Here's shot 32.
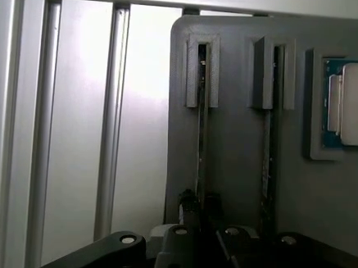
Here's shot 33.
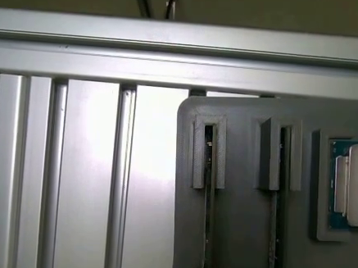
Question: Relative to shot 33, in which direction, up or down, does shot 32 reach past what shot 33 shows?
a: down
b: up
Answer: a: down

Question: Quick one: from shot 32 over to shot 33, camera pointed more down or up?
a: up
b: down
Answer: a: up

